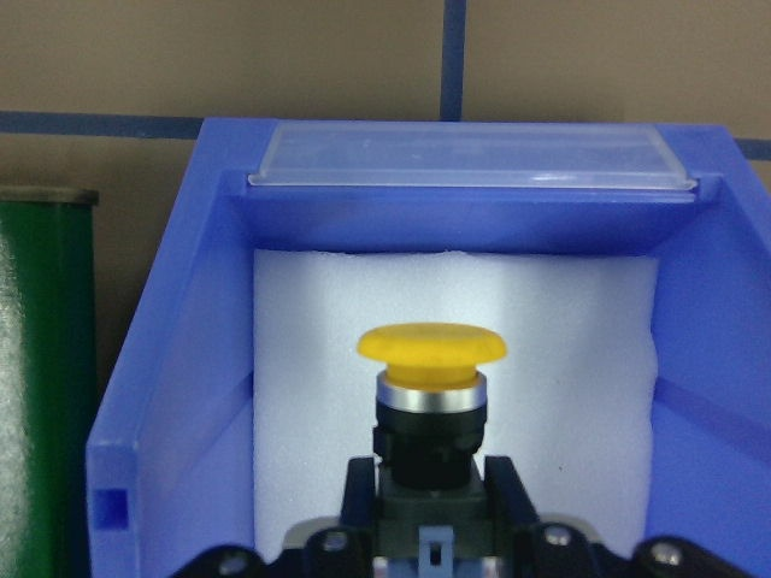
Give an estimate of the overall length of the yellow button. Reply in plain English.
Judging from the image, the yellow button is about 3.7 centimetres long.
